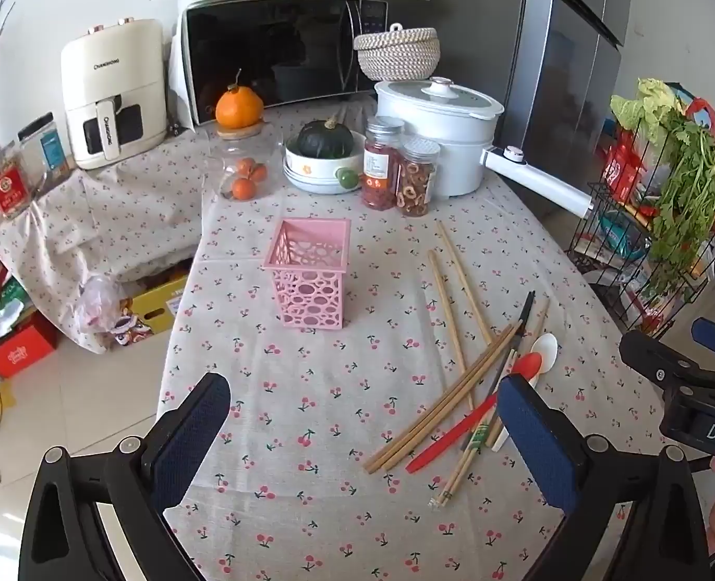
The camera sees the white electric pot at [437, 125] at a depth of 0.441 m.
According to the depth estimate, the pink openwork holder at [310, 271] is 0.288 m from the camera.
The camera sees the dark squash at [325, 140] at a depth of 0.501 m.
